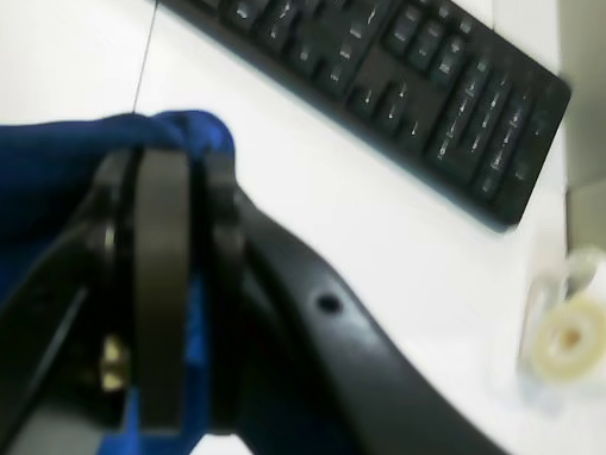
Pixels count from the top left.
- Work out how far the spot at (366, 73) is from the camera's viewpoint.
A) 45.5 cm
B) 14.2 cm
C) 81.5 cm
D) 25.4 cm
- A)
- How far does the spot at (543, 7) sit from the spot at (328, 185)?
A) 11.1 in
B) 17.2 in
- A)
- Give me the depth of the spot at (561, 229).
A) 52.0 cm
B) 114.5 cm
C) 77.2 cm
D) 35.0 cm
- A)
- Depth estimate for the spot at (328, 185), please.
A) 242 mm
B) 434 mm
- B)
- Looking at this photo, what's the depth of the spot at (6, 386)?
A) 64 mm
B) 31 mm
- A)
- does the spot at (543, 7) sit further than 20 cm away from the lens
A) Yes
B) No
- A)
